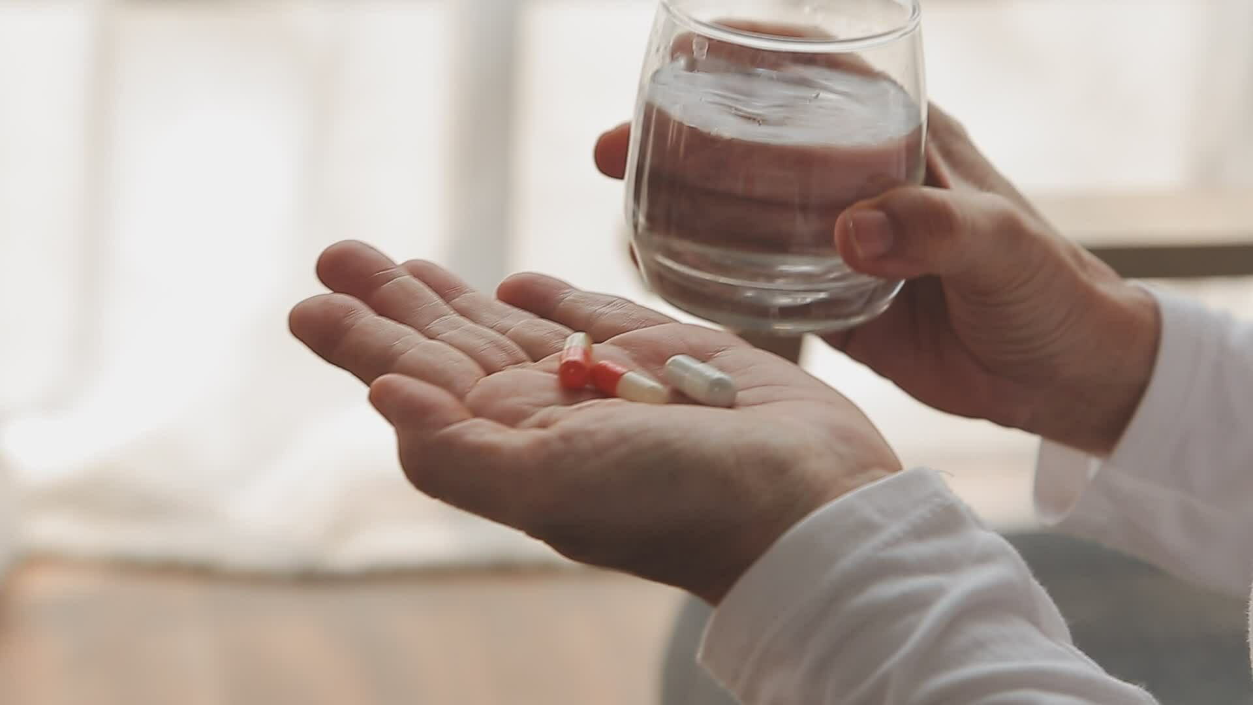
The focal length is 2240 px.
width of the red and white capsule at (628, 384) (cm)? 0.8 centimeters
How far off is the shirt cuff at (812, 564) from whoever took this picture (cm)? 57.2 centimeters
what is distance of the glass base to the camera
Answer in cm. 62.5 centimeters
